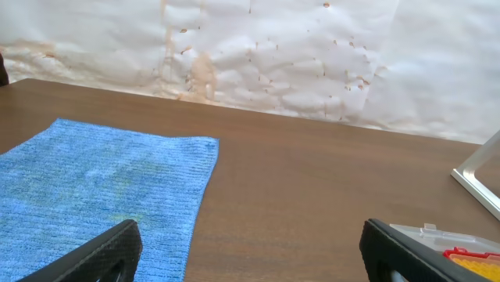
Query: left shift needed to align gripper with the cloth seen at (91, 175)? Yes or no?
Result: yes
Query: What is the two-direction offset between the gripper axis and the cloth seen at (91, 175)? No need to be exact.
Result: 22 cm to the left / 12 cm down
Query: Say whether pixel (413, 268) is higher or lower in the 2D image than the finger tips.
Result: lower
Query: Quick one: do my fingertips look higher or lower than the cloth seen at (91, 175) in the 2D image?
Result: lower
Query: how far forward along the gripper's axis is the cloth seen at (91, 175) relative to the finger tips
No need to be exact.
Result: 20 cm
